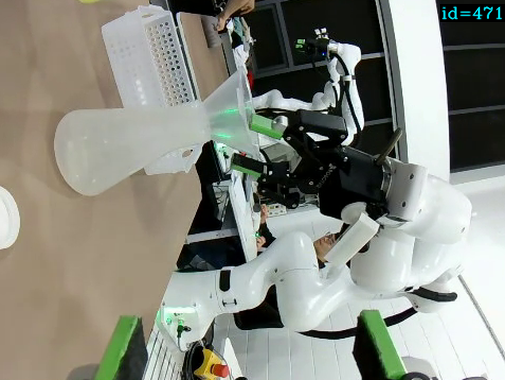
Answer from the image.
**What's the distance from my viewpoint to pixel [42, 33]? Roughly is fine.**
Depth: 0.4 m.

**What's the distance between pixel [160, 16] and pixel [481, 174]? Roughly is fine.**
roughly 5.4 m

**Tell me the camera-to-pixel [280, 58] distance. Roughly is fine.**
The camera is 4.4 m from pixel [280, 58].

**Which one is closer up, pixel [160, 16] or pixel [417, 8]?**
Closer: pixel [160, 16]

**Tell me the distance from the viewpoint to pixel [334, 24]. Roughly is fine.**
Roughly 4.2 m from the viewpoint.

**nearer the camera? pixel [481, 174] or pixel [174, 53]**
Pretty sure it's pixel [174, 53].

